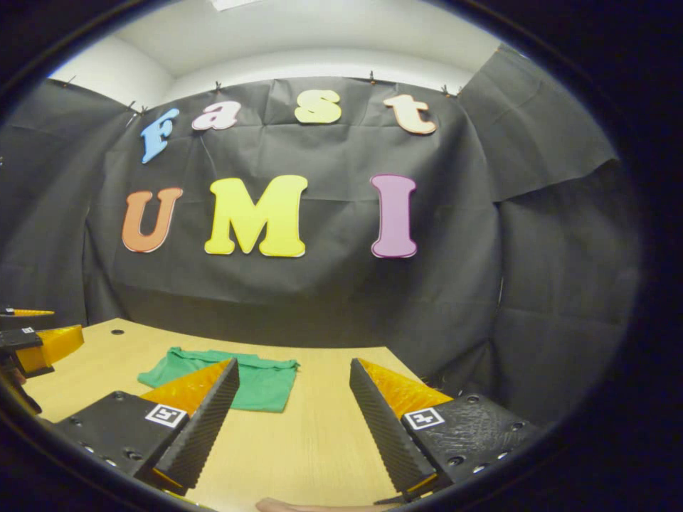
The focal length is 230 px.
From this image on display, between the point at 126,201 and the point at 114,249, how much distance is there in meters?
0.262

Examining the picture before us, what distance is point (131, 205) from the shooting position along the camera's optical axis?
0.650m

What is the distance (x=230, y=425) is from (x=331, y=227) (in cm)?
66.4

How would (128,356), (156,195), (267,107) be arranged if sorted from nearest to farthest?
(128,356), (156,195), (267,107)

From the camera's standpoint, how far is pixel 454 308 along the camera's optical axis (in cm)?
71.3

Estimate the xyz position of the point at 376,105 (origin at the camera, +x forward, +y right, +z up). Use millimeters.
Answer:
(846, 207, 796)

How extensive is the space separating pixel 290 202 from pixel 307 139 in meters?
0.323

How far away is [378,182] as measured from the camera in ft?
2.435

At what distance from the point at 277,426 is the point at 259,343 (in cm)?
42.4

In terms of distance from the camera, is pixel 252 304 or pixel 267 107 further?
pixel 267 107

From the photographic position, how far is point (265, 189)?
725mm

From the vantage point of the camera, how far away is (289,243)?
704 millimetres

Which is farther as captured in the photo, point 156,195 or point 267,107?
point 267,107

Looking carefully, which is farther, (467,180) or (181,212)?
(467,180)

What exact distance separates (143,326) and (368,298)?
87.5cm

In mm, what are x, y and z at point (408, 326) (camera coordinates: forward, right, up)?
(733, 241, -271)

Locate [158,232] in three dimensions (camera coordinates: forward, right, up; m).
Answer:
(0.655, -0.684, 0.108)

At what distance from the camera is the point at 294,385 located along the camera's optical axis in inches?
18.73

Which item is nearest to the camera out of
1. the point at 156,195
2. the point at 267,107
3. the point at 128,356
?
the point at 128,356

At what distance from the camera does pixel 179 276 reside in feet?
2.098

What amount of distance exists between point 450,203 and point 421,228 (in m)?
0.182

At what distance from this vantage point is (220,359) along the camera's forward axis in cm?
52.1

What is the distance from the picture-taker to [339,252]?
704mm
